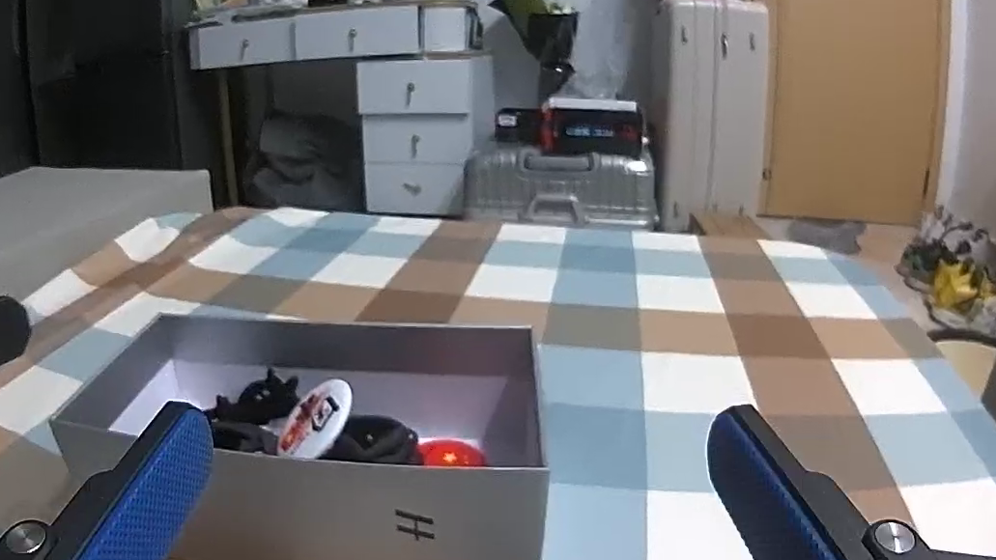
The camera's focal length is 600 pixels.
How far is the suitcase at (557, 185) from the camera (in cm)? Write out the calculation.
Actual span ~ 46.1 cm
Edges: (466, 181), (655, 190)
Span in the image = sqrt((655 - 466)**2 + (190 - 181)**2) = 189 px
Distance from the camera = focal length * actual span / span in the image = 600 * 46.1 / 189 = 146.3 cm
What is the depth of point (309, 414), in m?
0.226
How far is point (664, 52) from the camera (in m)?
1.519
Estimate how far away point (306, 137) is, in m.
1.993
